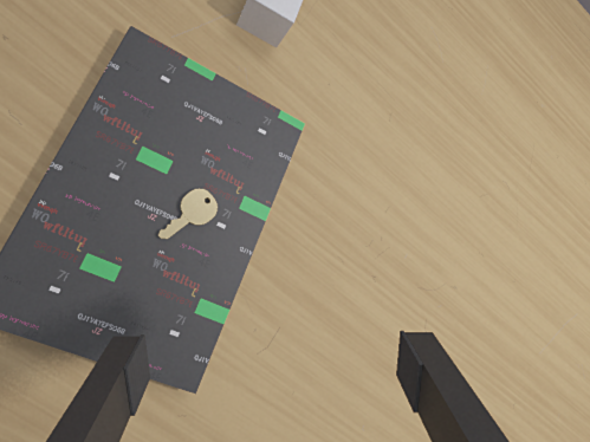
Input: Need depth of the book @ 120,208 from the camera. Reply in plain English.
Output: Looks like 21.4 cm.
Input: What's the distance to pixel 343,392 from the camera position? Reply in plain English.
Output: It's about 27.7 cm away.
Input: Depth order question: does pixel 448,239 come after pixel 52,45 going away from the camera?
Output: Yes.
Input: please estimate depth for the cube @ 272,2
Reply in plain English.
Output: Somewhere near 24.3 cm.
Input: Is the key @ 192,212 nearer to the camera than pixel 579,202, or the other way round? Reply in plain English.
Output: the key @ 192,212
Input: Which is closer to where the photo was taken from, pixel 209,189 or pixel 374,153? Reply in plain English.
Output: Going with pixel 209,189.
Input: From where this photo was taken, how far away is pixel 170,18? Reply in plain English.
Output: I'd estimate 24.8 cm.
